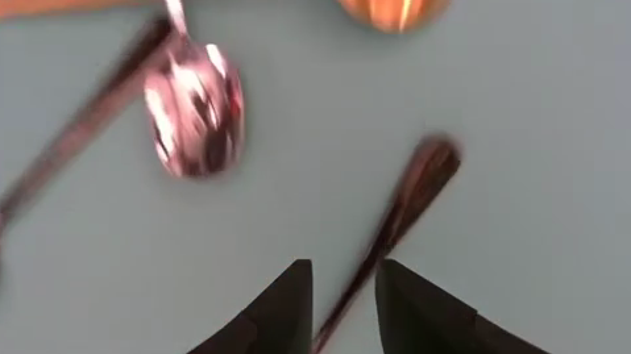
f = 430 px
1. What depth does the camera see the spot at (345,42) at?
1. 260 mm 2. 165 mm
2
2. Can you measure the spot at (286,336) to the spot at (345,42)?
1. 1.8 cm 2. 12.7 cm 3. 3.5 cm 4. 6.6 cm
2
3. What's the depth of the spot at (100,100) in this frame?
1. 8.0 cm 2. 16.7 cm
2
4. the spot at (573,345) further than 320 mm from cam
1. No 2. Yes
1
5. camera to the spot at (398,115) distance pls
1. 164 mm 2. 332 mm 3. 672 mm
1
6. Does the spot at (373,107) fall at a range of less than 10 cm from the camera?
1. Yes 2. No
2
